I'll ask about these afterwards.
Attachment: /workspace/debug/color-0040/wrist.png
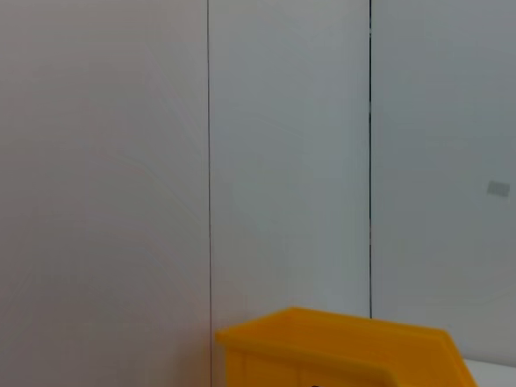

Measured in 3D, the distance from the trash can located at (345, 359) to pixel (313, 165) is 37 centimetres.
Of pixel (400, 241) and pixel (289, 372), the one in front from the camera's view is pixel (289, 372).
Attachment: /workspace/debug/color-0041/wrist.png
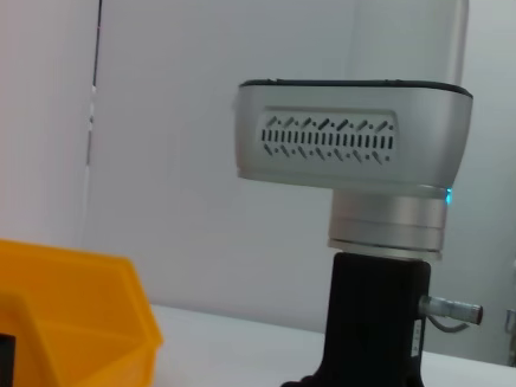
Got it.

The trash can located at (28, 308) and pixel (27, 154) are 41 centimetres apart.
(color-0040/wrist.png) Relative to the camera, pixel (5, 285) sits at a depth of 40 centimetres.
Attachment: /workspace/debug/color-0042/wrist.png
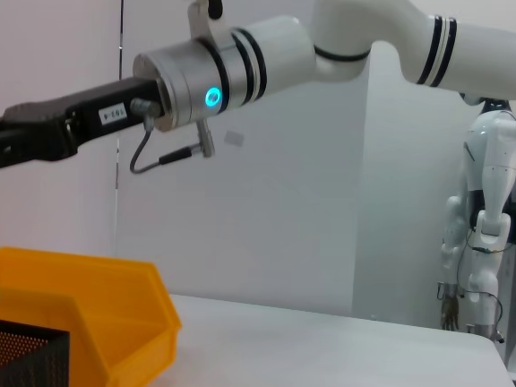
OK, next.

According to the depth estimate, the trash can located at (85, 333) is 43 centimetres from the camera.
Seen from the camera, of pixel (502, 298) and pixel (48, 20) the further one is pixel (502, 298).
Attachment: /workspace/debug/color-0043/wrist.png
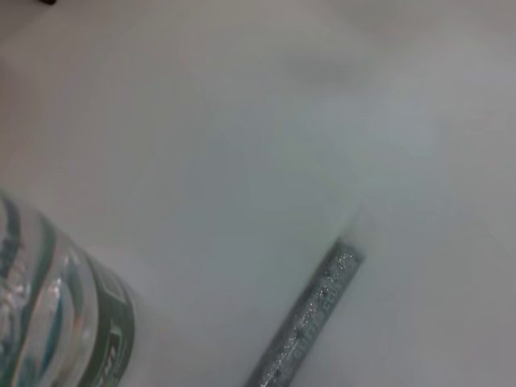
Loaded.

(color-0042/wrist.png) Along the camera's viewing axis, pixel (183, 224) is 90 centimetres out.
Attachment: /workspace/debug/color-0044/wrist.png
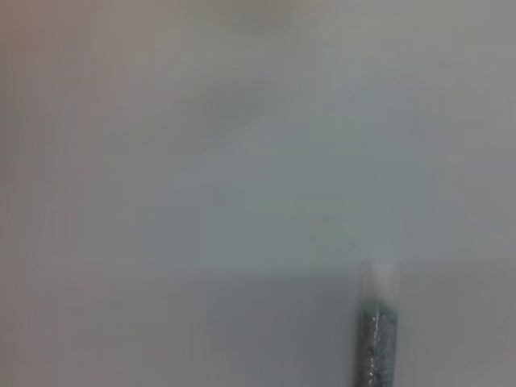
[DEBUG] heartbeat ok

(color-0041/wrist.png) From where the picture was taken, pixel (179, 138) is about 90 centimetres away.
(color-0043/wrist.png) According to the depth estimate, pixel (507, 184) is 23 centimetres from the camera.
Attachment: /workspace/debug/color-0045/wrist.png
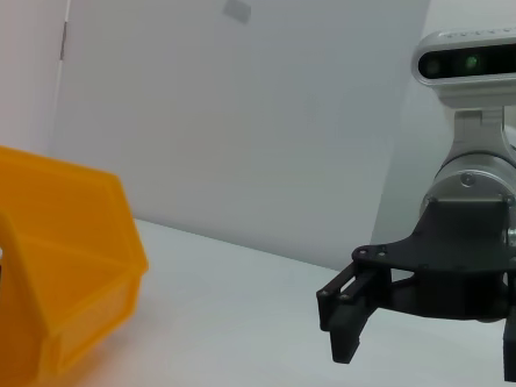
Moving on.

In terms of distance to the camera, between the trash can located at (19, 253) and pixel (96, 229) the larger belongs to pixel (96, 229).
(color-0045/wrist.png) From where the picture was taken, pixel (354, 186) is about 81 centimetres away.
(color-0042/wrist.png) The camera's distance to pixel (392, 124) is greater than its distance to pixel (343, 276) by 164 centimetres.
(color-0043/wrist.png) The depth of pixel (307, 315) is 20 centimetres.
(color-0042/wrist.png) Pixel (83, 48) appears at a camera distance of 80 centimetres.
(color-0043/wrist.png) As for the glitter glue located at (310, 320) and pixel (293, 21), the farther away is pixel (293, 21).
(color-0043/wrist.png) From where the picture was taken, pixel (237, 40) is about 25 centimetres away.
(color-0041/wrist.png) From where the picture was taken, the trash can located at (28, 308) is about 43 centimetres away.
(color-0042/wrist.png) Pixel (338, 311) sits 86 centimetres from the camera.
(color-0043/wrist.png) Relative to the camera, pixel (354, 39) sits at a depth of 26 centimetres.
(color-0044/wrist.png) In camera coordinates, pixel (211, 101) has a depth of 22 centimetres.
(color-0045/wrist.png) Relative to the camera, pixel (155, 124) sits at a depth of 83 centimetres.
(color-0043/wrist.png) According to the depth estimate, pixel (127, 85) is 24 centimetres from the camera.
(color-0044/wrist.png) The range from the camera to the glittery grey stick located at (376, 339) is 19 centimetres.
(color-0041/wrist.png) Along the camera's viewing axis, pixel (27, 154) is 80 centimetres out.
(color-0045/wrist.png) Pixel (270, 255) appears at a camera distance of 81 centimetres.
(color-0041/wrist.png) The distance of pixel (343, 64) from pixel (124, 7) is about 28 centimetres.
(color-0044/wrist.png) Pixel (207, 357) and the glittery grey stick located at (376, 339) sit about 7 centimetres from each other.
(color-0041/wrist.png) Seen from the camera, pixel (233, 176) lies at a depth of 88 centimetres.
